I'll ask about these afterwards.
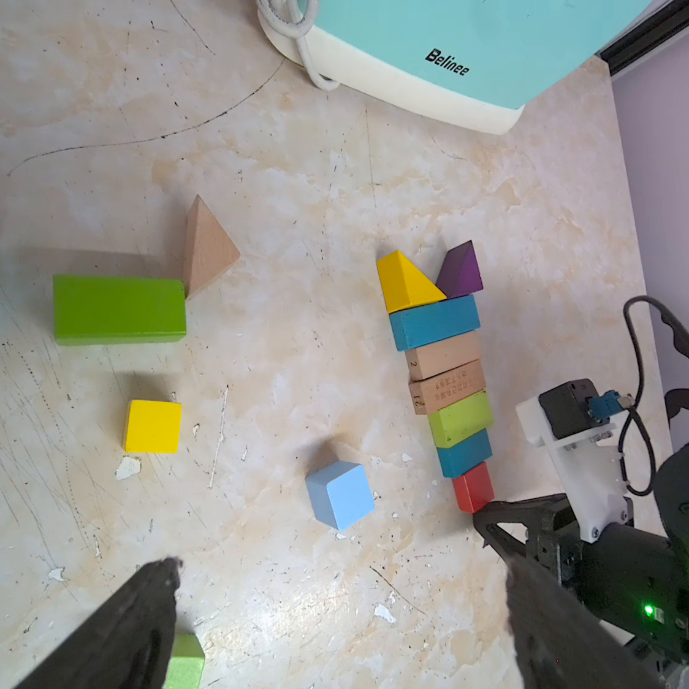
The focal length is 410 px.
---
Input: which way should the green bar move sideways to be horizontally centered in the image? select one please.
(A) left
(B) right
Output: (B) right
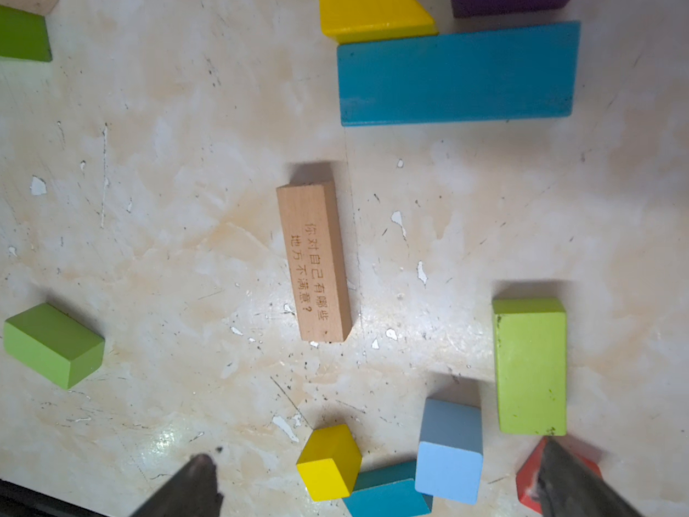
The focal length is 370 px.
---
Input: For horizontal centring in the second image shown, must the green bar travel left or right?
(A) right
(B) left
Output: (B) left
